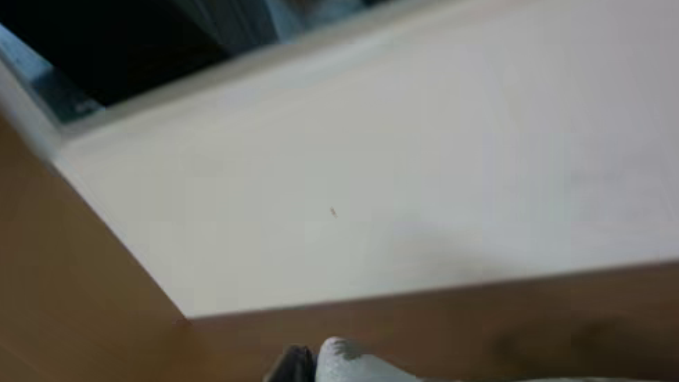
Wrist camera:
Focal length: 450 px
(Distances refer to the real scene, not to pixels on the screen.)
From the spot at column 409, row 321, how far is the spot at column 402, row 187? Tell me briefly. It comes to 0.195 meters.
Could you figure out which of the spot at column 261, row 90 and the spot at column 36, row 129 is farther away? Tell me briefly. The spot at column 36, row 129 is farther.
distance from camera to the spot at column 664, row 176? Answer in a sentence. The camera is 0.499 meters from the spot at column 664, row 176.
